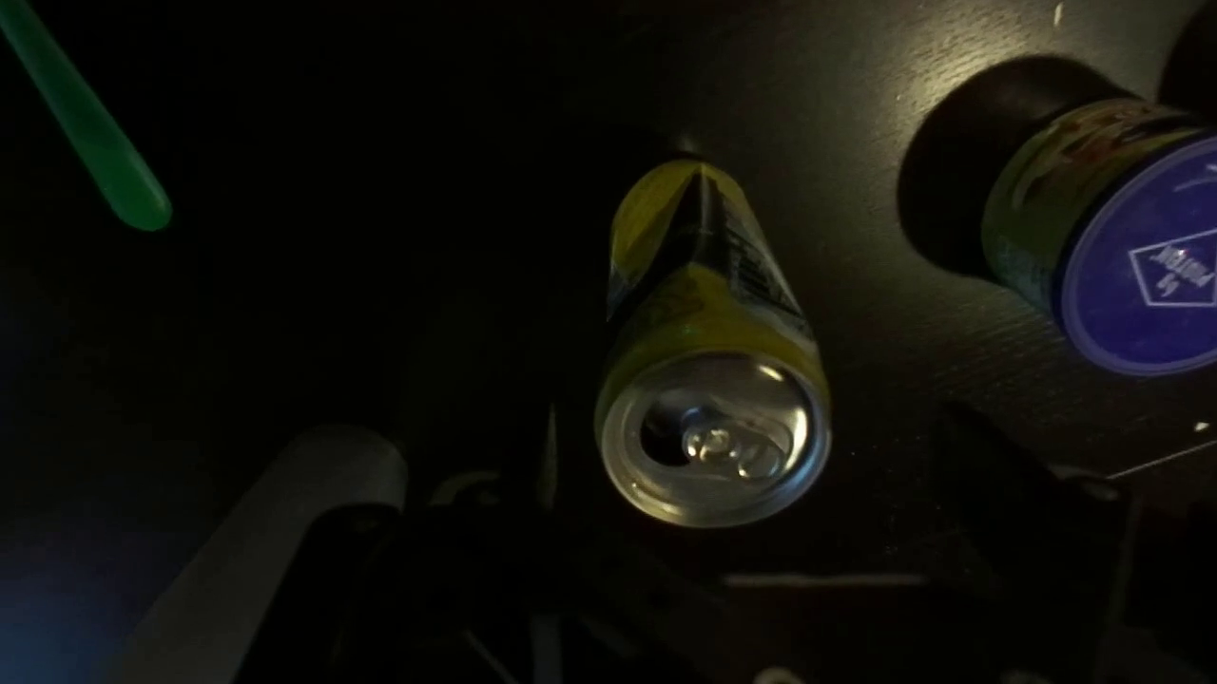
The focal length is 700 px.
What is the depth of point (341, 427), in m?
0.33
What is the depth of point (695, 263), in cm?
18.3
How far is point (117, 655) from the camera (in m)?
0.22
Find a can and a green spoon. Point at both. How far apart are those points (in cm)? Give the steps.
Can: pixel (711, 405), depth ≈ 16.1 cm
Green spoon: pixel (125, 179), depth ≈ 26.7 cm
Difference in the image plane ≈ 22.4 cm
Depth difference = 26.7 - 16.1 = 10.6 cm
Total distance = √(difference in the image plane² + depth difference²) = √(22.4² + 10.6²) = 24.8 cm
